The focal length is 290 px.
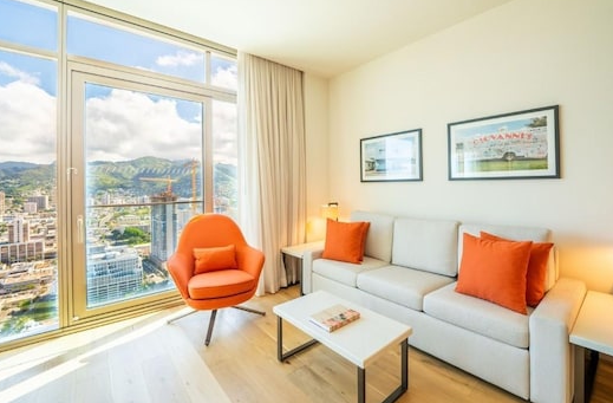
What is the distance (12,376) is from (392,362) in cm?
255

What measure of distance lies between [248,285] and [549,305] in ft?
6.87

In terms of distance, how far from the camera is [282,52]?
10.3 feet

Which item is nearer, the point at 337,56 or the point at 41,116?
the point at 41,116

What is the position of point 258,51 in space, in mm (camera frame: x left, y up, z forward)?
(533, 1682, 3127)

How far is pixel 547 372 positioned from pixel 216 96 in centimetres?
350

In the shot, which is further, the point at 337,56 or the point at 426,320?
the point at 337,56

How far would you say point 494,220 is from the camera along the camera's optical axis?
245cm

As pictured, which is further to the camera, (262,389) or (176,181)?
(176,181)

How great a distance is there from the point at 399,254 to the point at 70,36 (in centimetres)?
352

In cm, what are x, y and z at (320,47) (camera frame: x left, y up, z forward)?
(-16, 168, 303)

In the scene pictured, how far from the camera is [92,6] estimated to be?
2.44 metres

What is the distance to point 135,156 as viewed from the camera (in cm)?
280

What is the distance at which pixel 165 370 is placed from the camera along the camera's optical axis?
203cm

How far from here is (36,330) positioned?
244 centimetres

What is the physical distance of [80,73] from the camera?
247cm

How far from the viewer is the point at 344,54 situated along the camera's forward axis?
126 inches

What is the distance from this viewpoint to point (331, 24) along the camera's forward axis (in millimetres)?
2581

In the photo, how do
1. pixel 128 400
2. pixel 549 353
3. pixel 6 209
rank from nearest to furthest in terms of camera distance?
1. pixel 549 353
2. pixel 128 400
3. pixel 6 209

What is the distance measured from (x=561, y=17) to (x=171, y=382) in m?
3.72

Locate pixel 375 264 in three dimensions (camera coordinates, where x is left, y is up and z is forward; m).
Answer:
(-0.68, -0.61, 2.84)

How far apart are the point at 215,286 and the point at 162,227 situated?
3.53 feet

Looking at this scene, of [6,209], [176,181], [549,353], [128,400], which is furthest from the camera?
[176,181]
